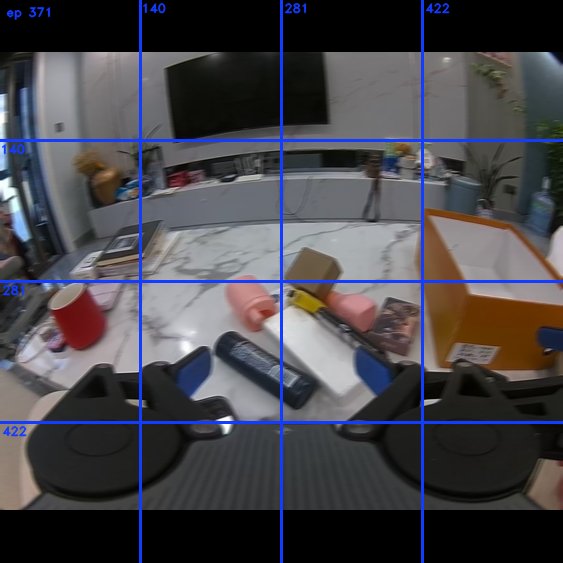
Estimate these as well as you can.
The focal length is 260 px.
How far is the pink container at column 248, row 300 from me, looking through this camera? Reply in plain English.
35.3 cm.
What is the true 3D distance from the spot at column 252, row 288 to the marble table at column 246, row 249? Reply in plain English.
About 24.5 cm, straight-line.
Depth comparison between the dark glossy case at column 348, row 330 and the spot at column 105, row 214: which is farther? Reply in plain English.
Farther: the spot at column 105, row 214
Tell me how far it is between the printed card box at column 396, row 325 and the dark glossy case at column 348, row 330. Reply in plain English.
That's roughly 8.7 cm.
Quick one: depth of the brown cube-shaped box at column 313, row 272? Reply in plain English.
The brown cube-shaped box at column 313, row 272 sits about 36.7 cm away.
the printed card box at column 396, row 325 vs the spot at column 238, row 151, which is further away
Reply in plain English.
Looks like the spot at column 238, row 151.
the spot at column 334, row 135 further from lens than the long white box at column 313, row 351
yes
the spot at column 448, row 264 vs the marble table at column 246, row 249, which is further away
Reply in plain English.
I'd go with the marble table at column 246, row 249.
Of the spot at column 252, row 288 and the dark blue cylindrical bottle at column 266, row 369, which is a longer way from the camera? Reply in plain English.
The spot at column 252, row 288 lies farther out.
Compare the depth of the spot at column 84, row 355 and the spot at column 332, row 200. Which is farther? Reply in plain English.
the spot at column 332, row 200
